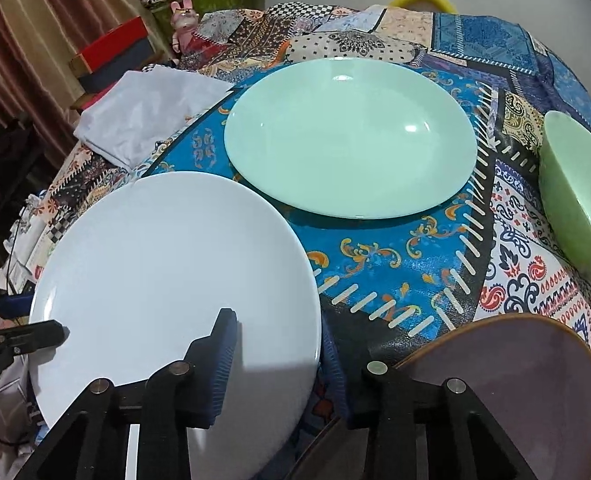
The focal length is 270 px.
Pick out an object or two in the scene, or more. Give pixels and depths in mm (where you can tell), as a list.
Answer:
- mauve plate [513,382]
- mint green plate [347,137]: 181 mm
- green bowl [587,207]

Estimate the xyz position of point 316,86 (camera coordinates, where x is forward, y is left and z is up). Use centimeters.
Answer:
(21.5, -2.1, 13.7)

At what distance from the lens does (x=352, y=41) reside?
15.10 inches

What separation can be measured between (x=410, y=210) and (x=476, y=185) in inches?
2.32

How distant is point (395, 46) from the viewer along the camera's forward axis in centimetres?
37.8

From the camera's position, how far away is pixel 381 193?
0.486 ft

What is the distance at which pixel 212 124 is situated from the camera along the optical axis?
20.1 cm

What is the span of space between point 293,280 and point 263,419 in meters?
0.064

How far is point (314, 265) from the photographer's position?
136 mm

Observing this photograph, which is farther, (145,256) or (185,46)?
(185,46)

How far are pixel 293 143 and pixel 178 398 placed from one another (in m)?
0.167

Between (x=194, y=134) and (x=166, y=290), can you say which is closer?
(x=166, y=290)

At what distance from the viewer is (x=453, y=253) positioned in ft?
0.392

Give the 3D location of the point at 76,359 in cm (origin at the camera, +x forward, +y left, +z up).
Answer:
(11.5, 13.6, -7.3)

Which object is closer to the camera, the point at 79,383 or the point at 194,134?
the point at 79,383

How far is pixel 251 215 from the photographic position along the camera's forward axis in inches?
5.51

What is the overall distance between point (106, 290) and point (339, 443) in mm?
156

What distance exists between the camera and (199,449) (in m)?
0.090
